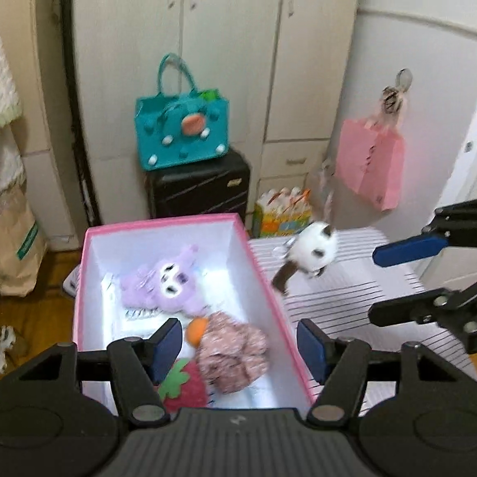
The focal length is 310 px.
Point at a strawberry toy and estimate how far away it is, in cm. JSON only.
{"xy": [183, 387], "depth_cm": 29.2}
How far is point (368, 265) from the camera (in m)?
0.54
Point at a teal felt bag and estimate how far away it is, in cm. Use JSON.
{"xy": [183, 128], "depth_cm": 86.1}
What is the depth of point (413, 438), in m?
0.05
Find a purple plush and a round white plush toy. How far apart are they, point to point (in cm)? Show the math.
Purple plush: at (167, 287), depth ~ 38.7 cm
Round white plush toy: at (313, 250), depth ~ 47.3 cm
Difference across the image ~ 21.6 cm
Depth difference = 47.3 - 38.7 = 8.6 cm
Total distance = sqrt(difference across the image**2 + depth difference**2) = sqrt(21.6**2 + 8.6**2) = 23.2 cm
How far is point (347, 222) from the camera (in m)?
1.34
